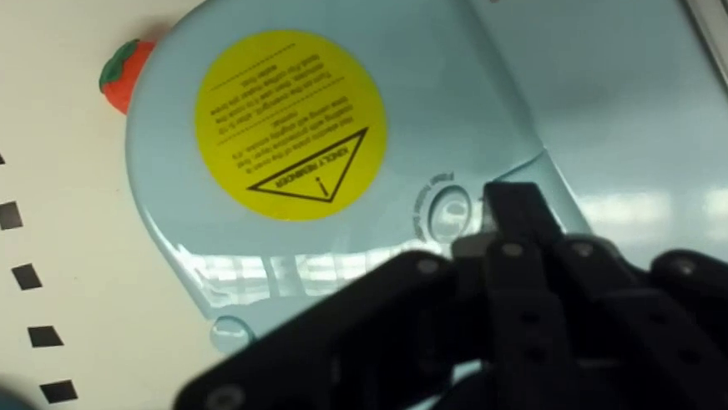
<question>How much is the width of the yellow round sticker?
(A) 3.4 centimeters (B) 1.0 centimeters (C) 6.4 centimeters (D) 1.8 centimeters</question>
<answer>(C) 6.4 centimeters</answer>
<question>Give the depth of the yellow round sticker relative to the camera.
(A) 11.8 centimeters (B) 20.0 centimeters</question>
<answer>(B) 20.0 centimeters</answer>
